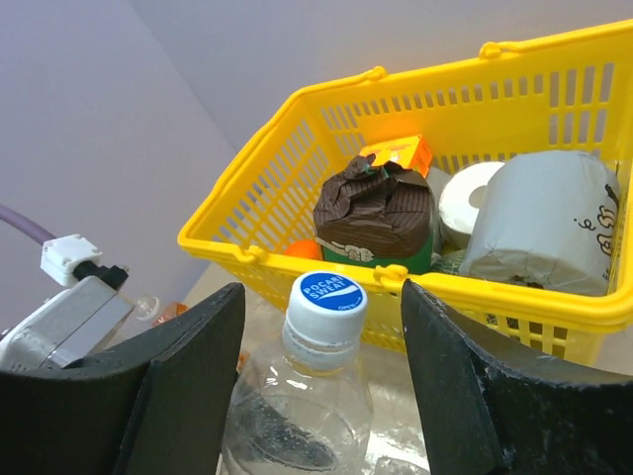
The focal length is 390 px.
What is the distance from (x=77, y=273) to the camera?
0.176 meters

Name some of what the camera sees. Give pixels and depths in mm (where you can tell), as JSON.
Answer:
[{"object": "grey roll", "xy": [539, 223], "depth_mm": 298}, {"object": "white roll", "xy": [467, 203], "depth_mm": 471}, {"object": "brown packet", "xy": [373, 213], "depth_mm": 336}, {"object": "blue-faced cap", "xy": [330, 290], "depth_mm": 147}, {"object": "orange box", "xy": [396, 153]}, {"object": "yellow basket", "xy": [524, 297], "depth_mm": 230}]

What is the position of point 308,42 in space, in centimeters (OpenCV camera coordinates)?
(-2.4, -30.1, 57.7)

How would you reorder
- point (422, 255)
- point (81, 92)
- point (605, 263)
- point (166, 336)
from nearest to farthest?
1. point (166, 336)
2. point (605, 263)
3. point (422, 255)
4. point (81, 92)

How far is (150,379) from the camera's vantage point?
70 mm

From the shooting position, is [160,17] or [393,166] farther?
[160,17]

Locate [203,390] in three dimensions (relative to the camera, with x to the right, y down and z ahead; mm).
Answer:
(-31, 38, 99)

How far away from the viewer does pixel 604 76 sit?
15.11 inches

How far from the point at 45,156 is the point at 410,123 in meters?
0.574

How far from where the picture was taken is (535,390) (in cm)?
5.2

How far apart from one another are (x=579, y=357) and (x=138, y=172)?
0.737 metres

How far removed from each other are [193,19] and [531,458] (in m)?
0.766

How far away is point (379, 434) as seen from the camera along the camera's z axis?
0.453m

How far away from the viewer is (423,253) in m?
0.380

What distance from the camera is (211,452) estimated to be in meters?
0.106

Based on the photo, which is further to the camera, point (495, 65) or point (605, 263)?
point (495, 65)

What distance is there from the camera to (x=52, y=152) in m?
0.625

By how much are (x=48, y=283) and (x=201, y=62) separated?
47.2 cm
